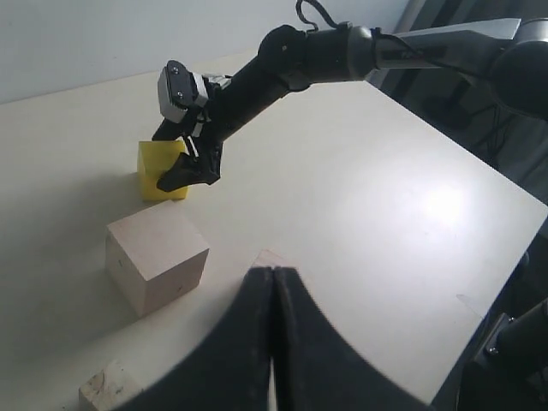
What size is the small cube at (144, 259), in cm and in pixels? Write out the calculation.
Real span ≈ 10.7 cm
Edges: (114, 277), (197, 230)
Span in pixels = √((197 - 114)² + (277 - 230)²) = 95 px
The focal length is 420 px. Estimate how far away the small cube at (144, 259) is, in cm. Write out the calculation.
Distance from the camera = focal length × real span / span in pixels = 420 × 10.7 / 95 = 47.3 cm
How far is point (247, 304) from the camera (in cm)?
9.3
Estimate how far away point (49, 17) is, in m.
0.609
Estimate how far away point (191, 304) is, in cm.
49.1
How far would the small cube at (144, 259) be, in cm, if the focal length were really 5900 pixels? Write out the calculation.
Distance from the camera = focal length × real span / span in pixels = 5900 × 10.7 / 95 = 664.5 cm
